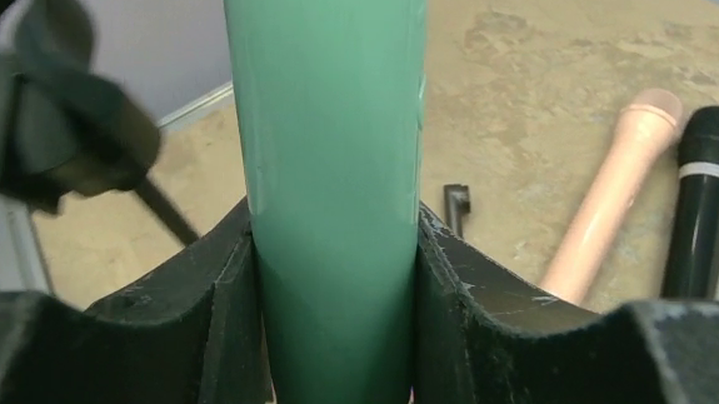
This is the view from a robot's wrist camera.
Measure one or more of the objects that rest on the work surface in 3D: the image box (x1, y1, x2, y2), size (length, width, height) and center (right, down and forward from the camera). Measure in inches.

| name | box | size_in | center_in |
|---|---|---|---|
| pink microphone | [540, 89, 683, 304] | [7.7, 1.6, 1.8] | [8.0, -0.2, 17.3] |

